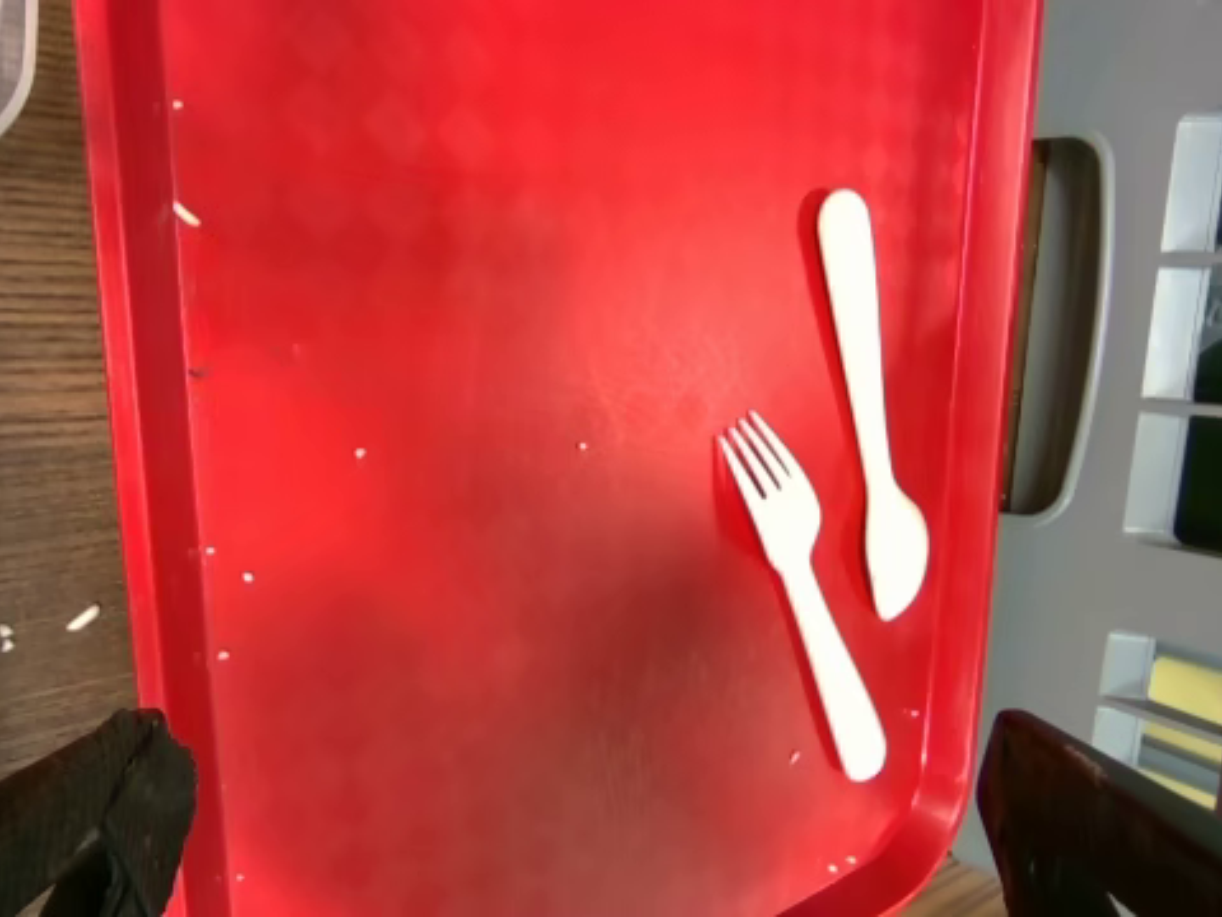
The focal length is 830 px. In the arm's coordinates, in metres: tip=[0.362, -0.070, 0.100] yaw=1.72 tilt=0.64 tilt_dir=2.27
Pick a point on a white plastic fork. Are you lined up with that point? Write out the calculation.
White plastic fork: pixel (805, 599)
Where the gripper would land if lowered straight down: (317, 548)
Error right in the image ~ 0.162 m
Error up in the image ~ -0.038 m
Image right, in the arm's axes = (cos(yaw), sin(yaw)) = (cos(1.72), sin(1.72)) = (-0.149, 0.989)
Image up, in the arm's axes = (-sin(yaw), cos(yaw)) = (-0.989, -0.149)
Move = error right * image right + error up * image up = 0.162 * (-0.149, 0.989) + (-0.038) * (-0.989, -0.149) = (0.013, 0.166) m
Target = tip + move = (0.362, -0.070) + (0.013, 0.166) = (0.375, 0.096) m
Distance to move = sqrt(0.013**2 + 0.166**2) = 0.167 m
Lined up (within 0.02 m)? 0.167 >= 0.02, so no
